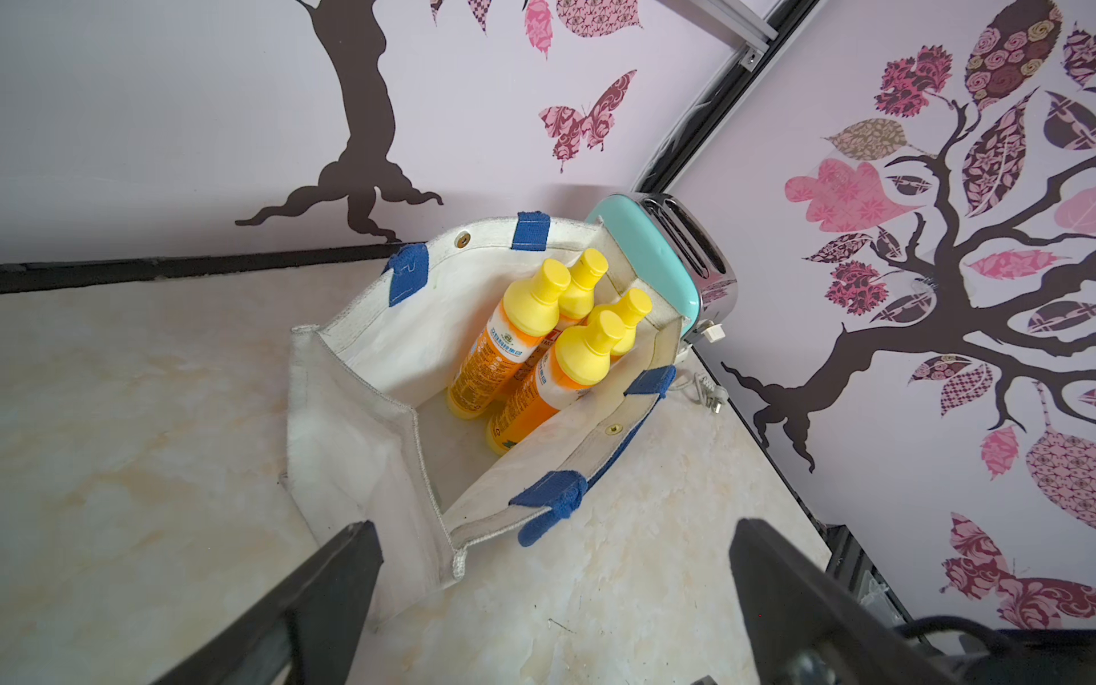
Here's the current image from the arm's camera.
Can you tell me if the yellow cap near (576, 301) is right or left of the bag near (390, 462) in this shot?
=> right
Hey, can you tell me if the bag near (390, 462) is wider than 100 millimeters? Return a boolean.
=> True
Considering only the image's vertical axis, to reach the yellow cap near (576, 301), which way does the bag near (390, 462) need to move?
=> up
